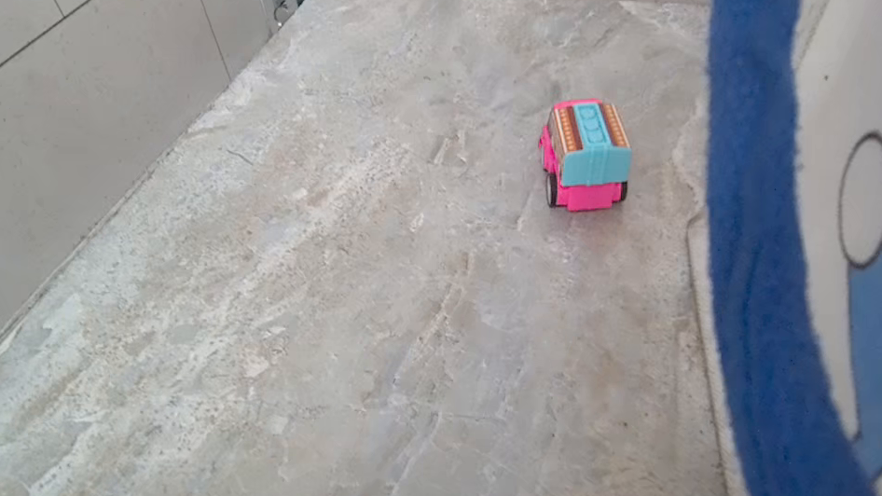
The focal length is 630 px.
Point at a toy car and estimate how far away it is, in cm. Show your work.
Position in the image: (588, 169)
Edge pixels: (581, 100), (592, 209)
Apparent span = √((592 - 581)² + (209 - 100)²) = 110 px
Actual span ≈ 4.0 cm
Depth = focal length × actual span / apparent span = 630 × 4.0 / 110 = 22.9 cm
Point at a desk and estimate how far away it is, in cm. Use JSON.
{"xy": [258, 395], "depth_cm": 20.9}
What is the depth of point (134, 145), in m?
0.34
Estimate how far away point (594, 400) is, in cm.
19.5
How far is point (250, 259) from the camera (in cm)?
25.2
